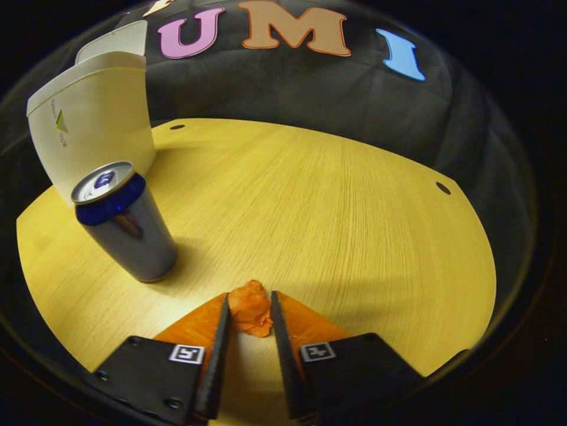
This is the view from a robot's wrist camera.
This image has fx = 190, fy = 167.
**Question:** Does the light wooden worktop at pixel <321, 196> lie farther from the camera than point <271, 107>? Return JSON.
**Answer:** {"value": false}

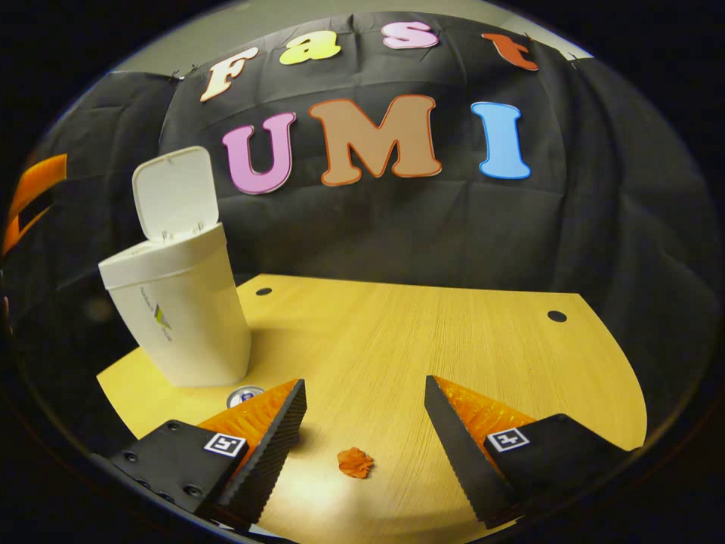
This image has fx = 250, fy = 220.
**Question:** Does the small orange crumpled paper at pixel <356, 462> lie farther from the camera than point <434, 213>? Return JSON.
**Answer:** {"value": false}

